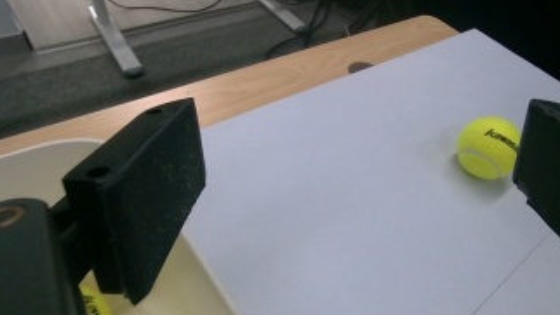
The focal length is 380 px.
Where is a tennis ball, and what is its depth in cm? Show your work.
Pixel: (487, 141)
Edge pixels: (488, 117), (488, 178)
Size in the image = 178 - 117 = 61 px
Physical size ≈ 6.2 cm
Depth = focal length * physical size / size in the image = 380 * 6.2 / 61 = 38.6 cm
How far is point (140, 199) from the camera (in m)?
0.071
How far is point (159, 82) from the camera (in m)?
1.453
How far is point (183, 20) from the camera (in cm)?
178.3
